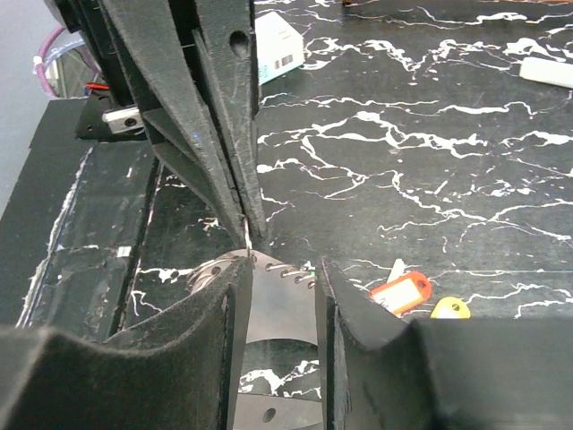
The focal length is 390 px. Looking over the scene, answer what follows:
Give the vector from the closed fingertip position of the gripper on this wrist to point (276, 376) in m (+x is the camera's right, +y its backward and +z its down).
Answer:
(-0.004, -0.100, 0.085)

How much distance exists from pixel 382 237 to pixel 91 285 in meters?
0.223

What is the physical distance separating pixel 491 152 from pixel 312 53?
0.683ft

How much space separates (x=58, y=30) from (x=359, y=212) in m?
0.417

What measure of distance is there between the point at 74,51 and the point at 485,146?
447 millimetres

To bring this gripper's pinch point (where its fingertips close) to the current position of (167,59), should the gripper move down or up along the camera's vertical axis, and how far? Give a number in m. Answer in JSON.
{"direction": "up", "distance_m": 0.076}

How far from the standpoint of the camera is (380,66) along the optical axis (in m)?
0.393

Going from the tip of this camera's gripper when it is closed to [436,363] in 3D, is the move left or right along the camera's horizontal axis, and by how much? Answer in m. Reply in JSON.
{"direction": "right", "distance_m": 0.016}

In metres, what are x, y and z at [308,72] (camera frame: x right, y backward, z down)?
(0.023, -0.397, -0.146)

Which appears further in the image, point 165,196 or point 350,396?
point 165,196

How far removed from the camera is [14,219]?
0.330 m

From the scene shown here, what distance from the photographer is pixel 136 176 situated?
0.346 meters

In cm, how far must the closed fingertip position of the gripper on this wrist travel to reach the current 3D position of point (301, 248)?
14.7

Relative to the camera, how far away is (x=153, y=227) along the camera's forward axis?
1.036 ft

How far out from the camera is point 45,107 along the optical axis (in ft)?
1.313

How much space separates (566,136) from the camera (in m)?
0.329

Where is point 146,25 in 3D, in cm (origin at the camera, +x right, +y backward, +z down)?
(-4.9, -13.8, -6.6)

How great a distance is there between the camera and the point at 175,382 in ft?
0.206

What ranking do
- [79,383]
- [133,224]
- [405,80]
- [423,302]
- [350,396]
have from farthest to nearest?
1. [405,80]
2. [133,224]
3. [423,302]
4. [350,396]
5. [79,383]

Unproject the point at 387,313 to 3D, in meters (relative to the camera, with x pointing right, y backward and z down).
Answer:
(0.023, -0.086, 0.022)

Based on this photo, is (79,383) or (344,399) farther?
(344,399)

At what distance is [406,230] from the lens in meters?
0.295

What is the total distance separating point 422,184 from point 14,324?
0.324 m

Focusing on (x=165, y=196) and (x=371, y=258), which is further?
(x=165, y=196)

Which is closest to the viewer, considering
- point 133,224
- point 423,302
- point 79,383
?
point 79,383

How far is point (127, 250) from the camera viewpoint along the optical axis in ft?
1.015

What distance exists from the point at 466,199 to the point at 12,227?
0.371m
